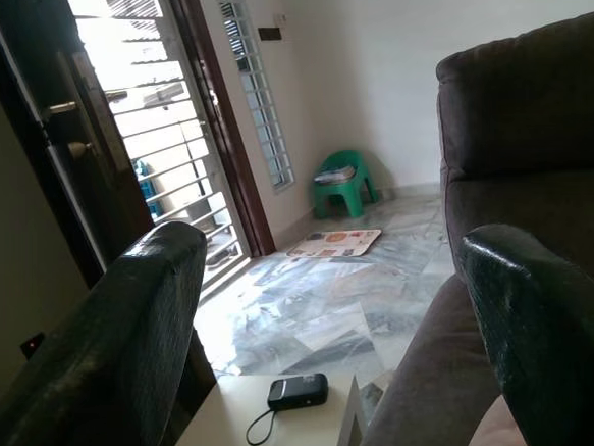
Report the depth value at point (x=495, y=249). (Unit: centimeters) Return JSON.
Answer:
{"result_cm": 8.4}
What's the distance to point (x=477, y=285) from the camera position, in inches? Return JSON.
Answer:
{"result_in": 3.6}
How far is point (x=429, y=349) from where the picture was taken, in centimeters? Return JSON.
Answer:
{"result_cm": 55.3}
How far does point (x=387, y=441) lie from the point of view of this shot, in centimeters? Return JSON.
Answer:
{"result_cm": 42.7}
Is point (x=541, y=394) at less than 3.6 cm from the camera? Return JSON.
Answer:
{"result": false}
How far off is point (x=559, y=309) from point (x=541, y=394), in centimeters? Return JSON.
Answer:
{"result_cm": 1.7}
